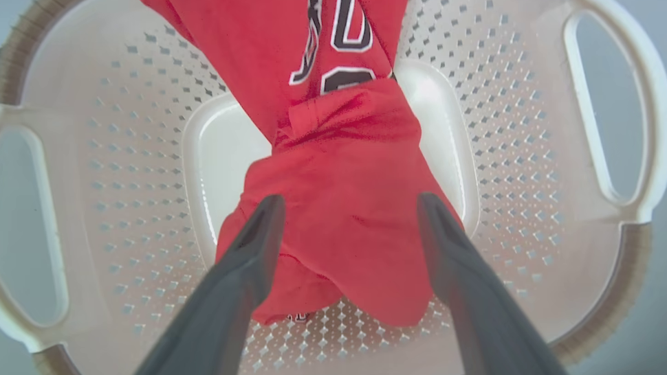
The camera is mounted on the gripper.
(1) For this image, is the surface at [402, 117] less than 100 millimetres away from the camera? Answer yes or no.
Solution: No.
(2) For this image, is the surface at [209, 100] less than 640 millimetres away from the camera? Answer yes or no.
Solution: Yes.
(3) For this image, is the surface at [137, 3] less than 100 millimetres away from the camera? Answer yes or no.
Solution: No.
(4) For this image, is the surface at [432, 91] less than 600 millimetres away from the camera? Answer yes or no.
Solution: Yes.
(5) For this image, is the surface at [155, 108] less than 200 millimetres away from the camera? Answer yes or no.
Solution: No.
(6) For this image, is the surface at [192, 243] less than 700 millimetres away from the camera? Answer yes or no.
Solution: Yes.
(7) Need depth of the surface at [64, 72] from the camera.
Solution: I'd estimate 194 millimetres.
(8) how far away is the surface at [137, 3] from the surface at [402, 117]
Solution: About 173 millimetres apart.
